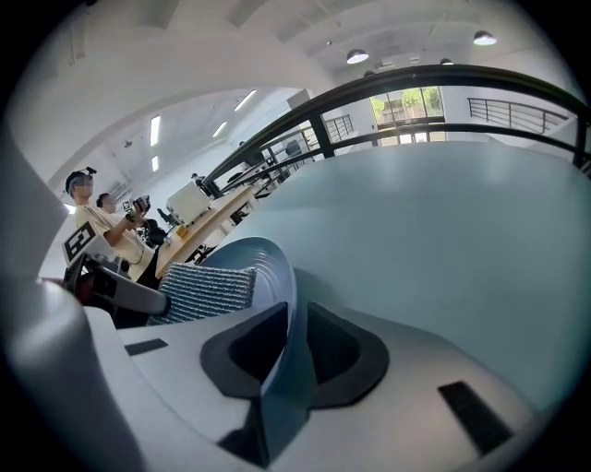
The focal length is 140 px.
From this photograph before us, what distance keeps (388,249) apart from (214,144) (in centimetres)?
756.2

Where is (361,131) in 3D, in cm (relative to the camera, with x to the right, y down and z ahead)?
(290.7, -468.1, 503.9)

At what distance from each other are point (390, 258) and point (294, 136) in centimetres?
403.4

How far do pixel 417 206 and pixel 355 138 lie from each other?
530mm

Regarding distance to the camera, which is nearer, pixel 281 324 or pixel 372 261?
pixel 281 324

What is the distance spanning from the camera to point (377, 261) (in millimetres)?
133

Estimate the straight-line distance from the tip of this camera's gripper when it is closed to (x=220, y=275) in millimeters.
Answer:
84

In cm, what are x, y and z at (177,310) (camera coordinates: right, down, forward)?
(-13.6, 8.6, 12.0)

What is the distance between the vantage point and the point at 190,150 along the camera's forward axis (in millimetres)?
4354

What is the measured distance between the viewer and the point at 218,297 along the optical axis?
0.128 m

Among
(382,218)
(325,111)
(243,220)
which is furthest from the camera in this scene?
(325,111)

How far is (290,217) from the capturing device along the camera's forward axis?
28.8cm

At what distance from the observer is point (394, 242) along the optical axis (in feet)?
0.453

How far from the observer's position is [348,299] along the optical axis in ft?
0.389

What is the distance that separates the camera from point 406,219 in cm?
15.1

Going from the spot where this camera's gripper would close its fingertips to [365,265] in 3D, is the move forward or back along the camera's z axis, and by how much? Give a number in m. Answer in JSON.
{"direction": "forward", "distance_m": 0.030}

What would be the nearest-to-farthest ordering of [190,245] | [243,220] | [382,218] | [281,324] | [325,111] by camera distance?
1. [281,324]
2. [382,218]
3. [243,220]
4. [325,111]
5. [190,245]

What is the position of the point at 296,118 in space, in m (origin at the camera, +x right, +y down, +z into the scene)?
(0.002, -0.559, 0.548)

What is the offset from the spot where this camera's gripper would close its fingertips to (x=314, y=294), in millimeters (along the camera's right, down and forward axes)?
(26, 8, 31)

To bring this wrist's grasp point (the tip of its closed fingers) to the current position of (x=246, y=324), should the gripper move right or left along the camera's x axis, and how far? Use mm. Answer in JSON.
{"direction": "left", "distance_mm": 22}

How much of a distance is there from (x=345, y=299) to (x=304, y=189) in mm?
318

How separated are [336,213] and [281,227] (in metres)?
0.110

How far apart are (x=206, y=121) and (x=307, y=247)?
21.996 feet

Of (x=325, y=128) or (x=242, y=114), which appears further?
(x=242, y=114)

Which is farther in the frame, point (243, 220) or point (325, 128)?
point (325, 128)

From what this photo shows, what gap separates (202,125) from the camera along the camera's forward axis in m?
3.951

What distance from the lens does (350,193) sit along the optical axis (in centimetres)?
25.8
